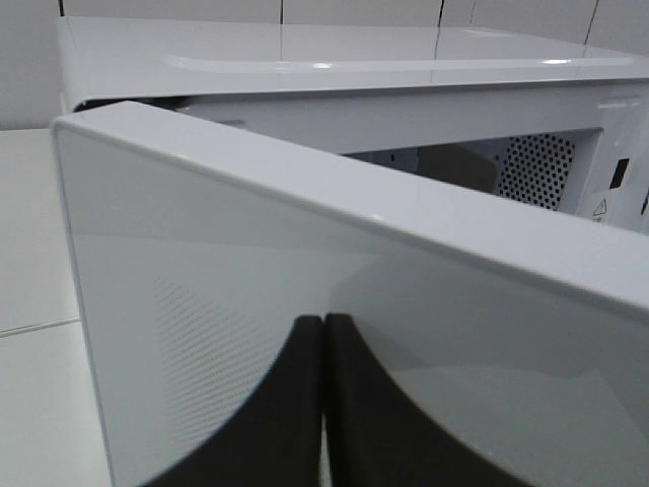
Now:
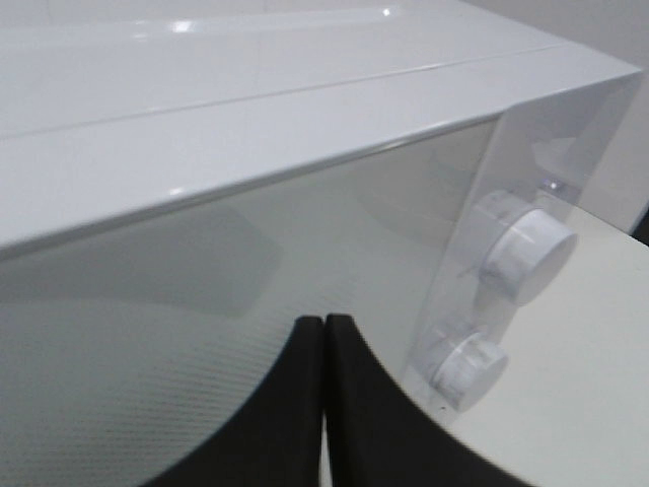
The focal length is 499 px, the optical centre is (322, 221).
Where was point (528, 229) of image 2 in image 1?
out of view
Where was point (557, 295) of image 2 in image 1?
out of view
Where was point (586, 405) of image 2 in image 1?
out of view
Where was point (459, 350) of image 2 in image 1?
out of view
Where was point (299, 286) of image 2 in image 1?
[613, 155]
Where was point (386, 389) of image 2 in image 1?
on the gripper
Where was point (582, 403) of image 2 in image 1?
out of view
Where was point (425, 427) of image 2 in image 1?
on the gripper
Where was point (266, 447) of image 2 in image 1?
on the gripper
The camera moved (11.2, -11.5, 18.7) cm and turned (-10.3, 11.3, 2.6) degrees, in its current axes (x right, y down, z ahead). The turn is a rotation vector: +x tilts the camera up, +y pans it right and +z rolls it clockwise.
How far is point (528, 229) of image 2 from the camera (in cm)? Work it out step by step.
Match in image 1: out of view, so can't triangulate
Depth by eye ≈ 20.1 cm
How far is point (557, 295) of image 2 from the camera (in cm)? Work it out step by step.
Match in image 1: out of view, so can't triangulate
Depth by eye ≈ 49.5 cm
